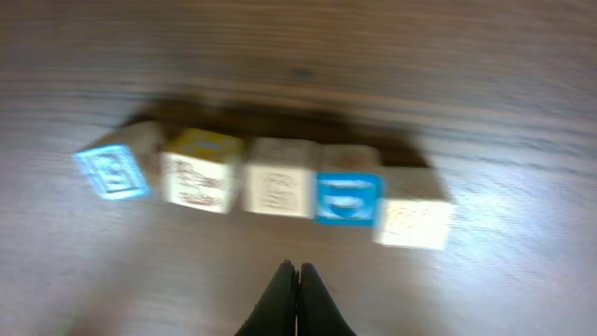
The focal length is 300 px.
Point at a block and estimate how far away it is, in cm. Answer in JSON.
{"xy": [283, 163], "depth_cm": 14.3}
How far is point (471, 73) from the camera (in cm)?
13.7
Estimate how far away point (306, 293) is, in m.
0.071
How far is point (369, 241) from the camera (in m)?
0.193
